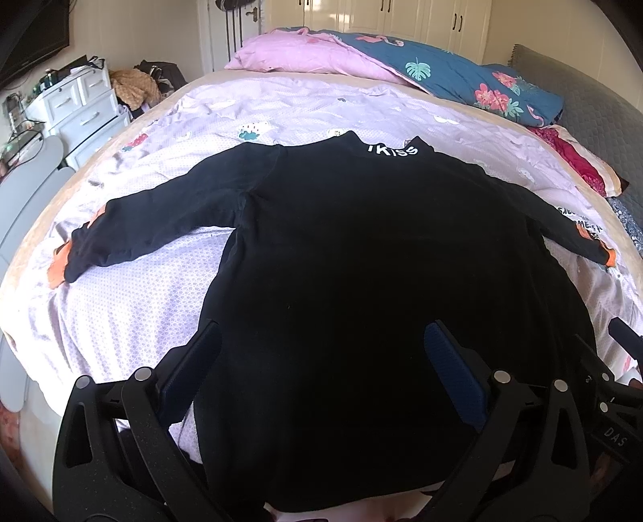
What distance is the spot at (320, 288) from the camera at (millimetres)? -> It's about 196 millimetres away.
What distance is the spot at (373, 414) from the camera at (millimetres)? -> It's about 141 millimetres away.
What distance is the spot at (283, 307) from the camera at (millimetres)? -> It's about 182 millimetres away.
What distance is the spot at (241, 151) from the camera at (millimetres)? -> It's about 308 millimetres away.
What distance is the spot at (313, 251) from the camera at (millimetres)? -> It's about 222 millimetres away.
